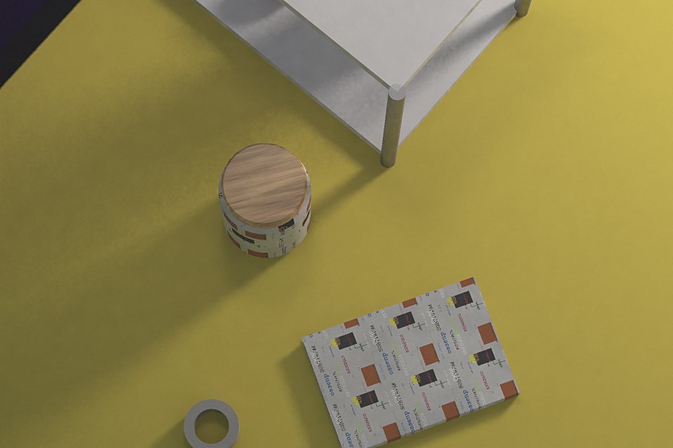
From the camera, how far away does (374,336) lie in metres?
1.703

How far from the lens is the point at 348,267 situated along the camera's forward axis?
173.2cm

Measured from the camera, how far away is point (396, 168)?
1.757 m

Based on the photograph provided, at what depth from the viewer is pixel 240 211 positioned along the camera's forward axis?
5.323ft

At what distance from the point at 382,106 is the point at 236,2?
0.576 ft

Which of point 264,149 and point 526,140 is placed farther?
point 526,140

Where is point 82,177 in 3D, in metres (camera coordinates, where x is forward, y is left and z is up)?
(1.751, 0.241, 0.044)

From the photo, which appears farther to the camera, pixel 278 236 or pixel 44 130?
pixel 44 130

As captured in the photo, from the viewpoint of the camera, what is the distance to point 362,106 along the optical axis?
5.770ft

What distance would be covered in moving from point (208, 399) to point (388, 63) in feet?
1.171

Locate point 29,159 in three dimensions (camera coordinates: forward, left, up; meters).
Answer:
(1.755, 0.292, 0.062)

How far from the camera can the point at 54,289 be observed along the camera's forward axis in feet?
5.656

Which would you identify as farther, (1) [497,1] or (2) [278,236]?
(1) [497,1]

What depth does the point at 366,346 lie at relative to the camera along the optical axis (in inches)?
66.95

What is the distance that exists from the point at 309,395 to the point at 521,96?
35.4cm

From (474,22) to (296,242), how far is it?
280mm

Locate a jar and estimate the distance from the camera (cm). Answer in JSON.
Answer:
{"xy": [266, 200], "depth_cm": 162.5}

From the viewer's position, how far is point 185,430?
1674 millimetres
